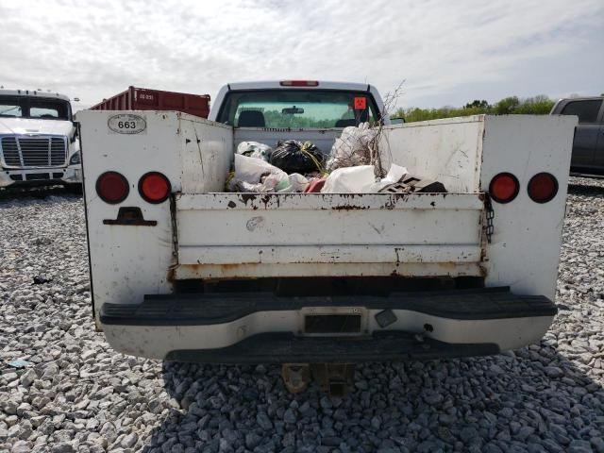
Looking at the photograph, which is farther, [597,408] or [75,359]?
[75,359]

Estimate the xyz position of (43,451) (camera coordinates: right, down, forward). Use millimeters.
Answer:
(-1293, 1128, 2297)

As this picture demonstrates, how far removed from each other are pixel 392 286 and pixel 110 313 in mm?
1462

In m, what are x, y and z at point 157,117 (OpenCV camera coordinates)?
(-0.69, -0.52, 2.18)

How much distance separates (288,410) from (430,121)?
196cm

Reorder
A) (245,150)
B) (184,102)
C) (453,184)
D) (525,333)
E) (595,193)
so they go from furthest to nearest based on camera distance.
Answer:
(184,102) > (595,193) > (245,150) > (453,184) > (525,333)

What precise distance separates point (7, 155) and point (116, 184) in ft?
32.2

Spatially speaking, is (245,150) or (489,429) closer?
(489,429)

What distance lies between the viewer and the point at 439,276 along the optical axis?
2.32 m

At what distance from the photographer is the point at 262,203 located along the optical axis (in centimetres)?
220

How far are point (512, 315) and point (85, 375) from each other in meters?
2.63

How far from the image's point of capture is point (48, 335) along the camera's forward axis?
3.60 metres

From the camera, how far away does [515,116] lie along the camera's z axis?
2.24 metres

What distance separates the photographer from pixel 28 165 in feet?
34.2

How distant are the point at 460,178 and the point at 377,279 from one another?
72 cm

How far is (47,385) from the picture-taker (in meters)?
2.92

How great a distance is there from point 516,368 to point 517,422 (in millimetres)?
681

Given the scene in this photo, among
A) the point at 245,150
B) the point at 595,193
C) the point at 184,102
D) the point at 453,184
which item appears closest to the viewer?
the point at 453,184

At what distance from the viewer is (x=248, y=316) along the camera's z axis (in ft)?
7.09

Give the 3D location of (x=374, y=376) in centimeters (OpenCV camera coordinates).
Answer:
(47, 97, 296)

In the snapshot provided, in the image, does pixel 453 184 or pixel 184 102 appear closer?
pixel 453 184

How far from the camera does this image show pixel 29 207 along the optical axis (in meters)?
10.2

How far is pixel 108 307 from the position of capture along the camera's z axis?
7.21 feet
